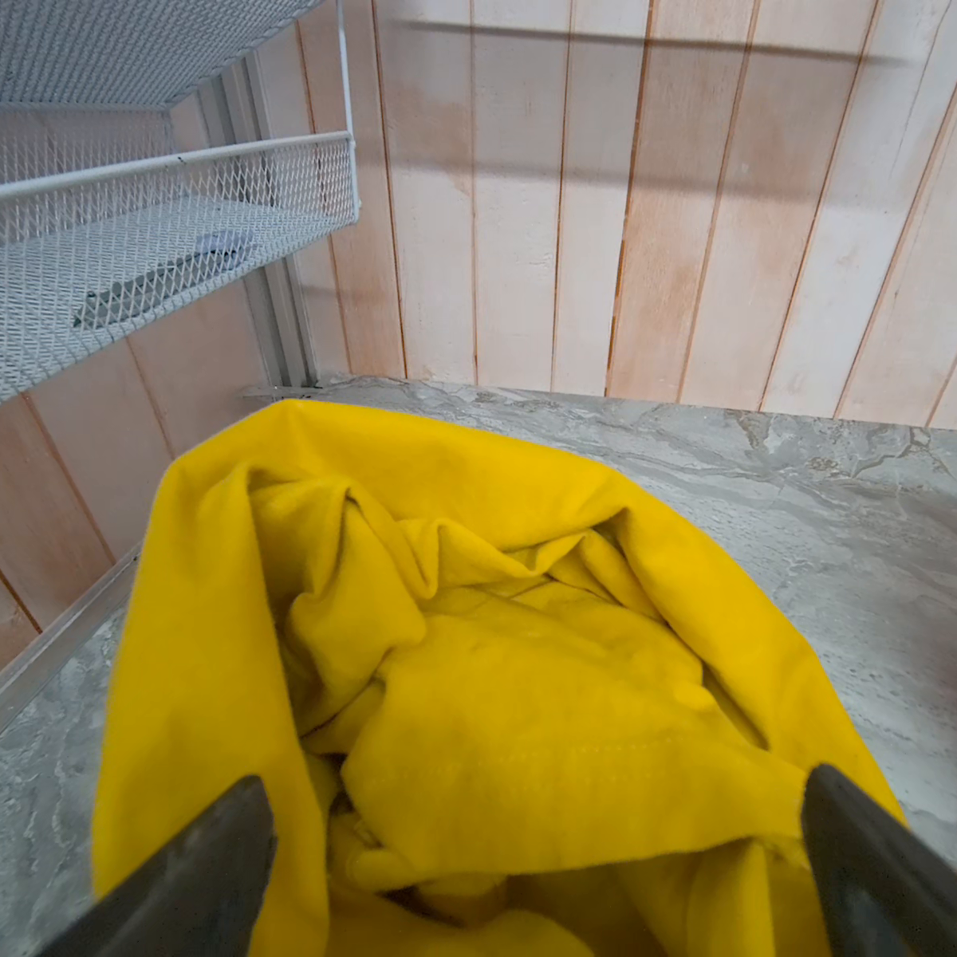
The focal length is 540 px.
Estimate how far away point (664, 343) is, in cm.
45.3
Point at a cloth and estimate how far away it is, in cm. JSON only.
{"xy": [532, 719], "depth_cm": 12.4}
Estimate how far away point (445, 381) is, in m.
0.495
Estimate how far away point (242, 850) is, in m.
0.083
